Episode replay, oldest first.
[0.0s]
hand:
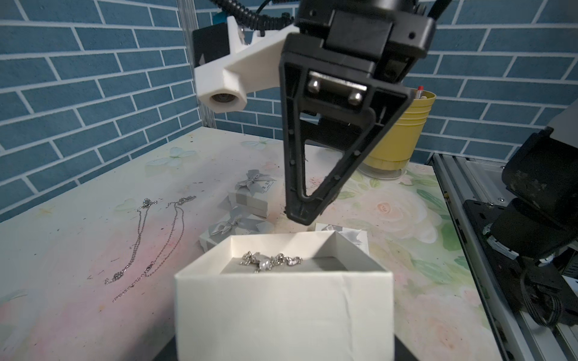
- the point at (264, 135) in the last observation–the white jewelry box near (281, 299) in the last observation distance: 684 millimeters
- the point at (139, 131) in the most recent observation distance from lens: 526 millimeters
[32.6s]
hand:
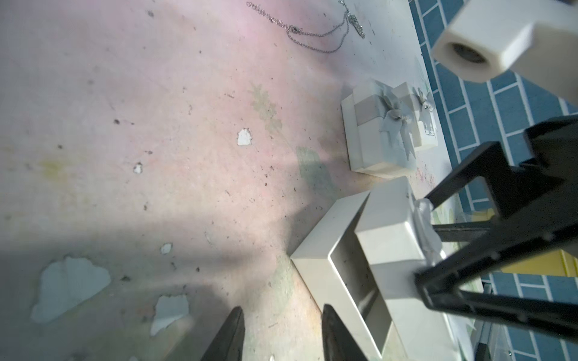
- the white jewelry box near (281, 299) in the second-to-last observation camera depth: 55 millimeters
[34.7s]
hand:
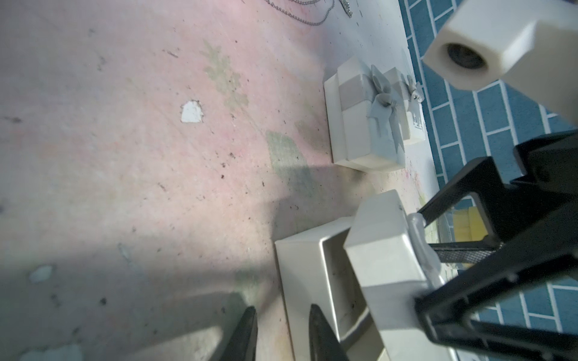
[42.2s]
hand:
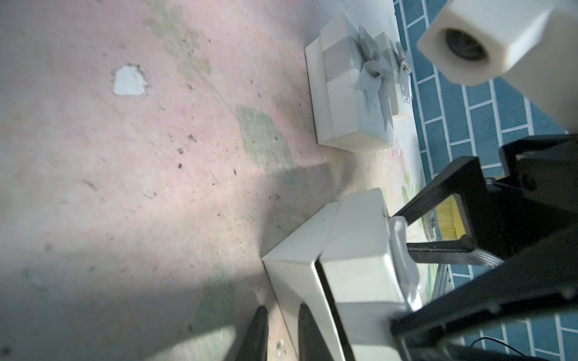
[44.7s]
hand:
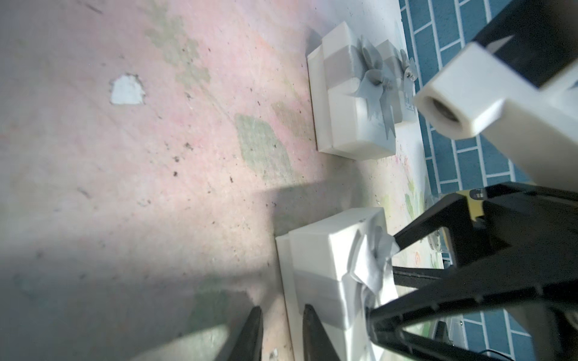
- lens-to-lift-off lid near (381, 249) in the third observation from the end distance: 76 millimeters
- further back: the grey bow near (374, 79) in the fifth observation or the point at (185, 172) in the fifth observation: the grey bow near (374, 79) in the fifth observation
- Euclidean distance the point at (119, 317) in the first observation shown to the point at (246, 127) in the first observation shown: 599 millimeters
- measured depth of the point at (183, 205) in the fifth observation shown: 78 millimeters
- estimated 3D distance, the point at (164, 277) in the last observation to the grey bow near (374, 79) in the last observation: 159 millimeters
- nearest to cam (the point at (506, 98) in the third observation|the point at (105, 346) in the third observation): the point at (105, 346) in the third observation
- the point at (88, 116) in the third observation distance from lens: 67 millimeters
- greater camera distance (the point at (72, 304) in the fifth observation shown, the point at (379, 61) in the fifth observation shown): the point at (379, 61) in the fifth observation shown
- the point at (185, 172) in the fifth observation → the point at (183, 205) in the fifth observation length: 12 millimeters
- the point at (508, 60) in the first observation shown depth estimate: 415 millimeters
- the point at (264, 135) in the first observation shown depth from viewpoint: 702 millimeters
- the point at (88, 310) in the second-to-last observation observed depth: 55 millimeters
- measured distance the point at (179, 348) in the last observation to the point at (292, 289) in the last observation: 52 millimeters
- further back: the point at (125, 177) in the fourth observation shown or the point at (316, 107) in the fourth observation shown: the point at (316, 107) in the fourth observation shown
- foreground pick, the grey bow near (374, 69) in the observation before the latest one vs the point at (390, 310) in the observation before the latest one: the point at (390, 310) in the observation before the latest one
